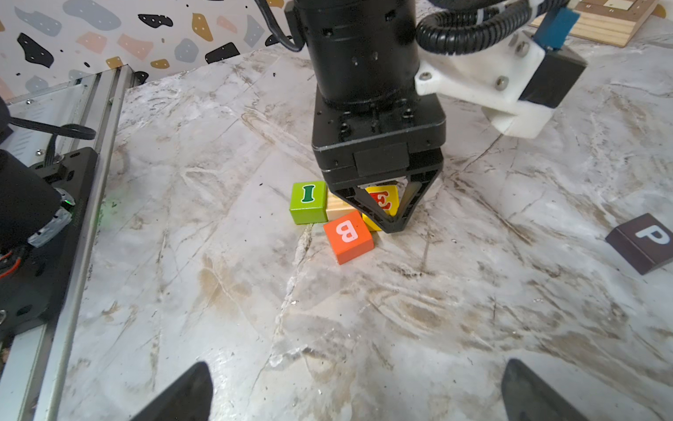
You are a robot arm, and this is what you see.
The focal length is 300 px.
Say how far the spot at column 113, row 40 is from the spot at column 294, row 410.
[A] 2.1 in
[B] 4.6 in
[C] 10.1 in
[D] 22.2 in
D
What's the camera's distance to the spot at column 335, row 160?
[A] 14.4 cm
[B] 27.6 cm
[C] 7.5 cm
A
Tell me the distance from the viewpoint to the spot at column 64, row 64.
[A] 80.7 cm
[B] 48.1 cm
B
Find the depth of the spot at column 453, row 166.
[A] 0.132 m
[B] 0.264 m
B
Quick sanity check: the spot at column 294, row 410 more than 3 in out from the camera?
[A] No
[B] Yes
B
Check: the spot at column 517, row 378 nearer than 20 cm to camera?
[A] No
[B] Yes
B
